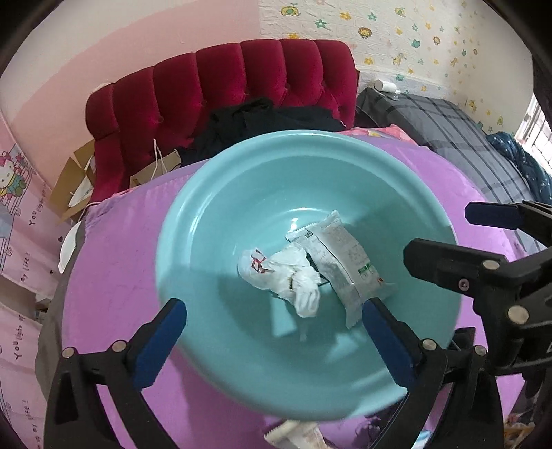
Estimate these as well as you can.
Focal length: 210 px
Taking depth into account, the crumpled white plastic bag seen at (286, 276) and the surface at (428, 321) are 13.8cm apart.
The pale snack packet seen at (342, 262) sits 20.1cm from the camera.
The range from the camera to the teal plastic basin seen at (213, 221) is 20.5cm.
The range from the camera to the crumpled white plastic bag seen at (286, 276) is 19.0cm.
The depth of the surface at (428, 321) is 13.1cm.
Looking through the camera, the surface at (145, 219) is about 27.1cm away.
